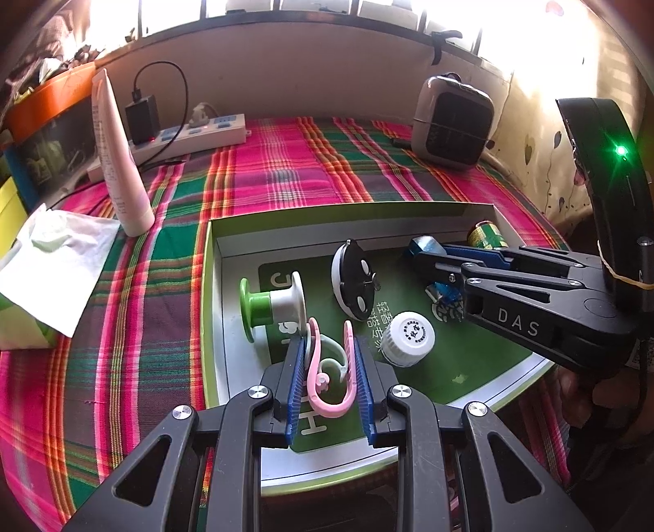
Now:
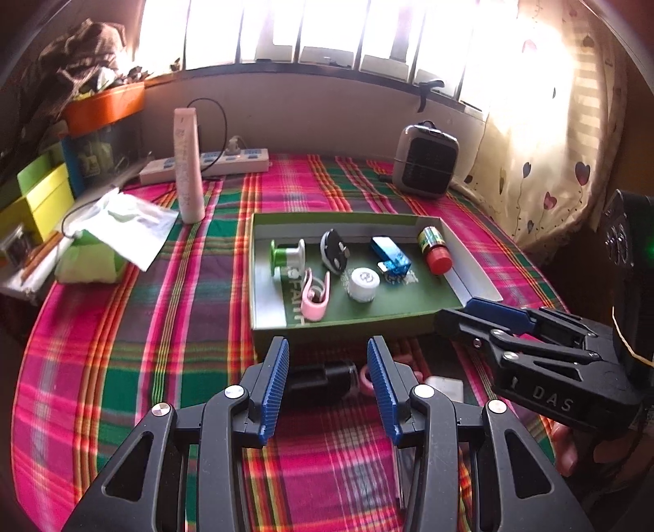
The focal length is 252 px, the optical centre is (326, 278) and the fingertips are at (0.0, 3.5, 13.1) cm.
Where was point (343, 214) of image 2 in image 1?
[357, 205]
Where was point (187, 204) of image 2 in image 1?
[124, 212]
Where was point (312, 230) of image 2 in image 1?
[312, 235]
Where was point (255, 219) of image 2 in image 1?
[215, 228]
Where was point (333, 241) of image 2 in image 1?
[353, 262]
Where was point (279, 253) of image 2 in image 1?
[258, 302]
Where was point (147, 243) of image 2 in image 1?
[76, 287]
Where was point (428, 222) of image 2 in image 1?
[479, 212]
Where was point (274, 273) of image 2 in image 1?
[254, 335]
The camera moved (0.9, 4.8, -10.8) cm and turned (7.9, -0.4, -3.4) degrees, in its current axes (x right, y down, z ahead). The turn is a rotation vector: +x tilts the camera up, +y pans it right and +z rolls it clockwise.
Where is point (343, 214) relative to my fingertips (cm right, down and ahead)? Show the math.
In image 1: (357, 205)
Lens distortion: small
Corrected for the turn = (357, 205) rotated by (-7.9, 0.4, 3.4) degrees = (361, 243)
Shift in y = 243 - 214 = 29 px
Pixels from centre = 243 - 278 = -35 px
Depth = (focal length · move down - pixels from centre · move ahead) / shift = (252 · 4.8 - (-35) · (-10.8)) / 29 = (1209.6 - 378) / 29 = 831.6 / 29 = 28.7 cm
Right of the camera = (x - centre x) · depth / focal length = (343 - 326) · 28.7 / 252 = 1.9 cm
Down from the camera = (y - centre y) · depth / focal length = (214 - 278) · 28.7 / 252 = -7.3 cm
From the fingertips = (right, down, depth) - fingertips = (1.9, -7.3, 28.7) - (0.0, 3.5, 13.1) = (1.9, -10.8, 15.6) cm
Is that point where the fingertips would close? no
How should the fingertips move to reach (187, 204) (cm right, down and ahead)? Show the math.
In image 1: (124, 212)
Lens distortion: too large to triangulate
Estimated depth ≈ 26.8 cm
Right of the camera ≈ -17.1 cm
Down from the camera ≈ -9.1 cm
From the fingertips = (right, down, depth) - fingertips = (-17.1, -9.1, 26.8) - (0.0, 3.5, 13.1) = (-17.1, -12.6, 13.7) cm
Is that point where the fingertips would close? no
